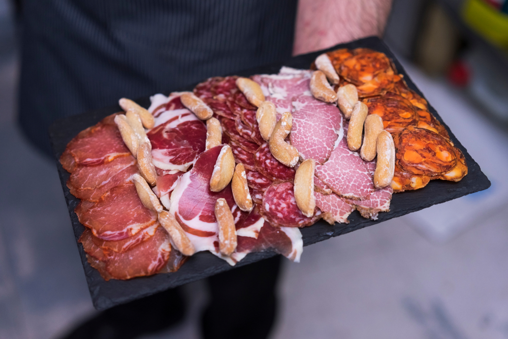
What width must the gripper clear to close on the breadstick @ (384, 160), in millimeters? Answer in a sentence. The physical width of the breadstick @ (384, 160) comes out to 13 millimetres.
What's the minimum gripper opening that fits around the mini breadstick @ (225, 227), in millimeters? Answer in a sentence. A grasp on the mini breadstick @ (225, 227) requires a jaw opening of about 12 millimetres.
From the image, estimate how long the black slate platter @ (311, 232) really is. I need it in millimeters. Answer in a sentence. The overall length of the black slate platter @ (311, 232) works out to 313 millimetres.
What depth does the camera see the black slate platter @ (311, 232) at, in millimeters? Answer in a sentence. The camera is separated from the black slate platter @ (311, 232) by 469 millimetres.
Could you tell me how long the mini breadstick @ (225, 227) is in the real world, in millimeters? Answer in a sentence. The longest visible dimension of the mini breadstick @ (225, 227) is 43 millimetres.
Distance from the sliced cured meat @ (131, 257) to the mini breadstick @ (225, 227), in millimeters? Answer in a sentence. The vector from the mini breadstick @ (225, 227) to the sliced cured meat @ (131, 257) has a length of 75 millimetres.
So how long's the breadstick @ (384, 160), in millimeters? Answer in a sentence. The span of the breadstick @ (384, 160) along its longest direction is 44 millimetres.
